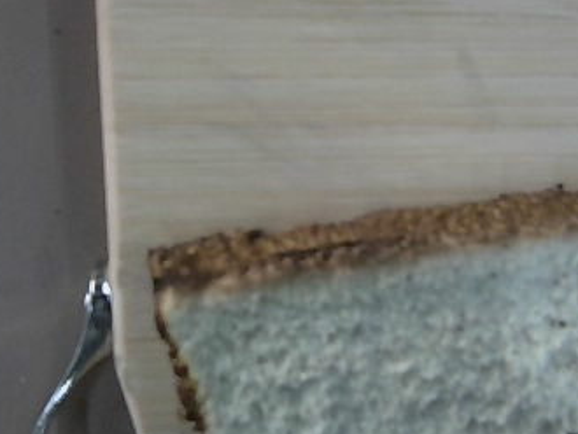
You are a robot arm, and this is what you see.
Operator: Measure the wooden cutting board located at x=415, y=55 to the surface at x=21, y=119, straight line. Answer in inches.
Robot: Approx. 2.9 in
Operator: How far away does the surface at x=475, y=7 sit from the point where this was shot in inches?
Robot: Approx. 5.5 in
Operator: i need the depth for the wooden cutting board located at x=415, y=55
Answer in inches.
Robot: Approx. 5.5 in
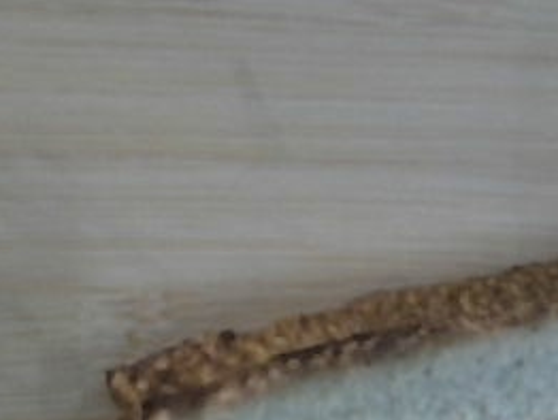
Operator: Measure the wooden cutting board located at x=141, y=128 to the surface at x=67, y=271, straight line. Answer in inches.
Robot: Approx. 0.9 in
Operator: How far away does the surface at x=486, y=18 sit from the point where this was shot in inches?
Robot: Approx. 5.9 in
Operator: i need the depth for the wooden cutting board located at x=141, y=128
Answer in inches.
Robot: Approx. 5.5 in
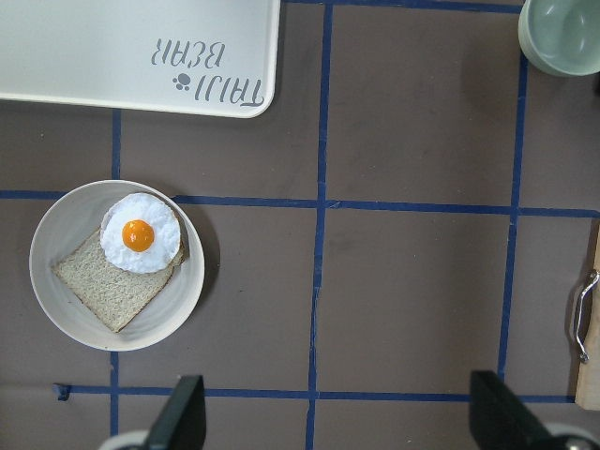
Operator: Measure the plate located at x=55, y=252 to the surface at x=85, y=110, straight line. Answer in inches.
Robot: Approx. 6.7 in
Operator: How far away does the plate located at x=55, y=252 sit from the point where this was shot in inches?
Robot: Approx. 20.1 in
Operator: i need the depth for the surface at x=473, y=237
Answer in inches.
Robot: Approx. 21.0 in
